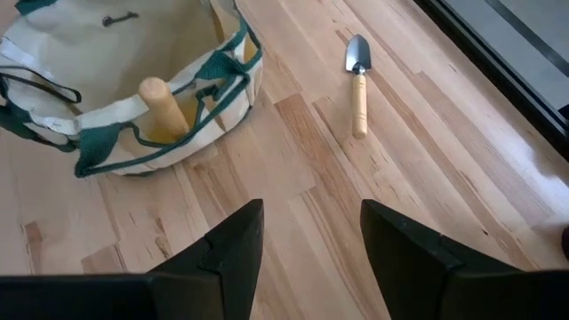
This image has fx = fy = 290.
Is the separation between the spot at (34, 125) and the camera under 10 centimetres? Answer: no
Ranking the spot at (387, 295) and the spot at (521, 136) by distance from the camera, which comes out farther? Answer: the spot at (521, 136)
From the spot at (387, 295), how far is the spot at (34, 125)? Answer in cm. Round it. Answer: 26 centimetres
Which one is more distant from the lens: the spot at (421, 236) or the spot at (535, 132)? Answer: the spot at (535, 132)
